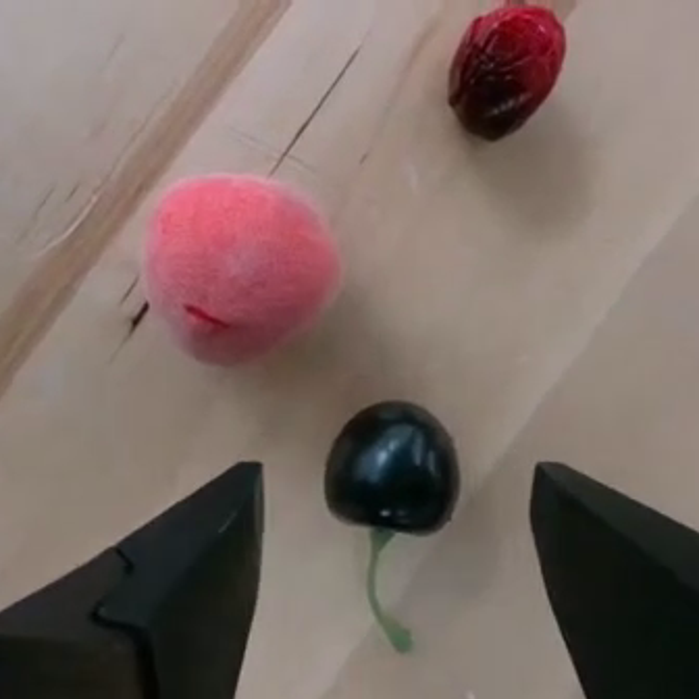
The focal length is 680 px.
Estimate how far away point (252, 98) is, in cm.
12.8
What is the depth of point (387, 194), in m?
0.133
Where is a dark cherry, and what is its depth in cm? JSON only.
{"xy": [390, 467], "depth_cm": 12.0}
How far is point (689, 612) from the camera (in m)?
0.067
